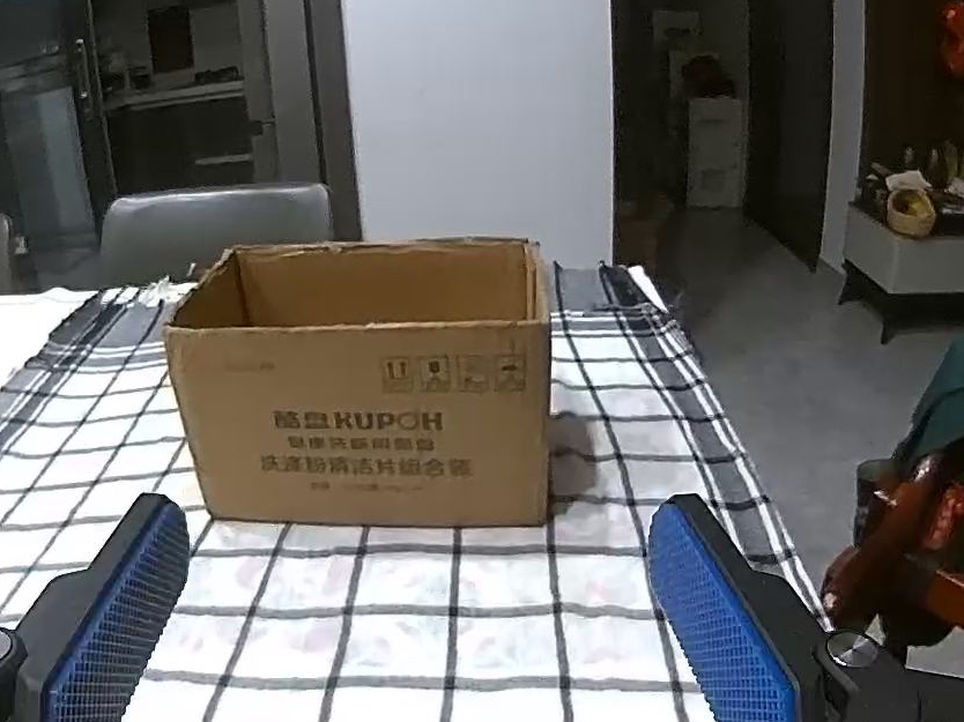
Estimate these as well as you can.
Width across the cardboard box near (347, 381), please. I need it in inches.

I'd estimate 9.0 inches.

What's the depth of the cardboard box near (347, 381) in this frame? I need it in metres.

About 0.410 metres.

